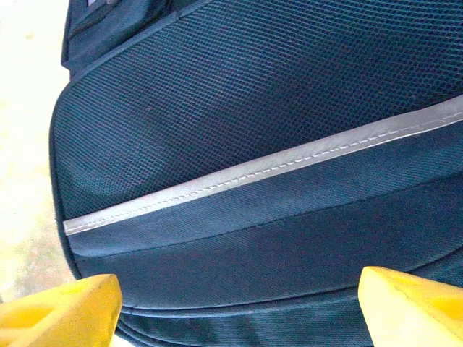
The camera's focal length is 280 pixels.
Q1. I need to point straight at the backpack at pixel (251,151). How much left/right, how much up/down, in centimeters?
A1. That's 0.7 cm to the right and 2.6 cm up.

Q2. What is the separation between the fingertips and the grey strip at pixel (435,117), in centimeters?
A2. About 9.4 cm.

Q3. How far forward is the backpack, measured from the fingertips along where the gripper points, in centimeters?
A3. The backpack: 5.7 cm.

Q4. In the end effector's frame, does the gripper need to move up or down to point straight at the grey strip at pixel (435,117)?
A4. In the end effector's frame, the vertical direction toward the grey strip at pixel (435,117) is up.

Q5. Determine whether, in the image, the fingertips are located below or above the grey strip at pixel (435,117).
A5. In the image, the fingertips are below the grey strip at pixel (435,117).

